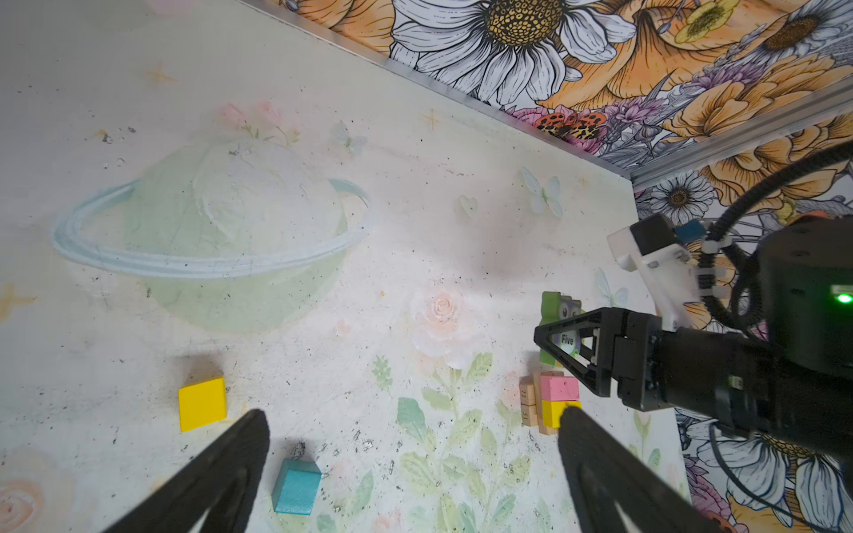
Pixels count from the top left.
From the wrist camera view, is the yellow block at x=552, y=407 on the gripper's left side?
no
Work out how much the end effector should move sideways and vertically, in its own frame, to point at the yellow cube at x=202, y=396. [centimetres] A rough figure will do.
17 cm to the left, 11 cm down
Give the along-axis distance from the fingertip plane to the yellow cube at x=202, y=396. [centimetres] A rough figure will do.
11 cm
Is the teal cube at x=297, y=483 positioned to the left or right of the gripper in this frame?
left
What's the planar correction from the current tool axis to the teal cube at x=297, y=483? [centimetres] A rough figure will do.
10 cm to the left, 19 cm down
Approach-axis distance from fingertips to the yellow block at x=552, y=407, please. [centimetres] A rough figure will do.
21 cm
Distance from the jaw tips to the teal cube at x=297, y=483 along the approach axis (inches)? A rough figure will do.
3 in
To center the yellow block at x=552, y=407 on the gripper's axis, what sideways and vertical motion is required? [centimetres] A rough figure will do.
18 cm to the right, 26 cm down
